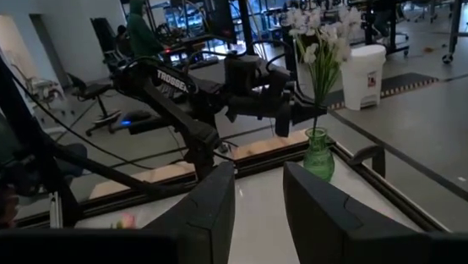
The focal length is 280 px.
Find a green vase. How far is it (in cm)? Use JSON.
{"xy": [319, 163], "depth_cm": 64.1}
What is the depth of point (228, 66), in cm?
58.3
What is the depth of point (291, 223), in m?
0.09
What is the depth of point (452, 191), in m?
1.70
